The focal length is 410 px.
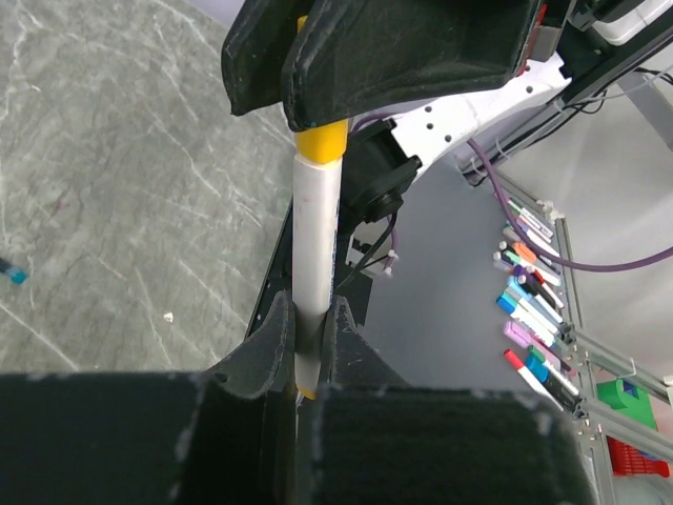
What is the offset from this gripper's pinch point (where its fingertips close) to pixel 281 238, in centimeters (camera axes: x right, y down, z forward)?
(-5.6, -3.7, 32.6)

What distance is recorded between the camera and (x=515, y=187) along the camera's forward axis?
2.710 ft

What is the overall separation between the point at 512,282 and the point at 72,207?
60.2 cm

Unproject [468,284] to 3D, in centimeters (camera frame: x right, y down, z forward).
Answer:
(19.8, 4.4, 61.1)

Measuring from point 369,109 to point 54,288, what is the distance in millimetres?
347

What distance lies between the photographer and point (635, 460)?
0.720 metres

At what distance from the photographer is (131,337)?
350 mm

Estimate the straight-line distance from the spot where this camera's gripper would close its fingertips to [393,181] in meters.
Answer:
0.264

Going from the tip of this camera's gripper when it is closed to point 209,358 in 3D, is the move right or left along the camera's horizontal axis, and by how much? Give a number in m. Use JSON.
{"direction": "left", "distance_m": 0.109}

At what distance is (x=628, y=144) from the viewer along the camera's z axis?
778 millimetres

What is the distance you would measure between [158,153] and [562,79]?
1.392 ft

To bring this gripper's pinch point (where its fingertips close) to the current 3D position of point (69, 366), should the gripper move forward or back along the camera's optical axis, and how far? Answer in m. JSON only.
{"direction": "forward", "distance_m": 0.169}

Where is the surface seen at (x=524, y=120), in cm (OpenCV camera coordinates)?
(30.3, -21.6, 65.5)

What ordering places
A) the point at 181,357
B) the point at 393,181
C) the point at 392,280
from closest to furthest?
the point at 181,357 → the point at 393,181 → the point at 392,280

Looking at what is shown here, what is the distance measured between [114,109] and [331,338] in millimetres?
445

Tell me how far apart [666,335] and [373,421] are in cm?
150.3

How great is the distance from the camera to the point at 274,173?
51.4 centimetres

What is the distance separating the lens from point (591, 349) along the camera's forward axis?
686 mm

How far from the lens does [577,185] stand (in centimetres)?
86.5

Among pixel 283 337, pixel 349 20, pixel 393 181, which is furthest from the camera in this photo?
pixel 393 181

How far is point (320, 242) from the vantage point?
0.378 feet

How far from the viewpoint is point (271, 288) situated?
1.444 feet

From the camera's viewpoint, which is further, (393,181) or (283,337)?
(393,181)

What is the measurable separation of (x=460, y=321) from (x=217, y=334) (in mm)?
335

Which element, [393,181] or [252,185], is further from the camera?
[252,185]

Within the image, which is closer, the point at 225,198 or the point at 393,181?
the point at 393,181

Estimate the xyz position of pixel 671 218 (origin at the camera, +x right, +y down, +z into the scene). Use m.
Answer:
(0.733, -0.081, 0.887)
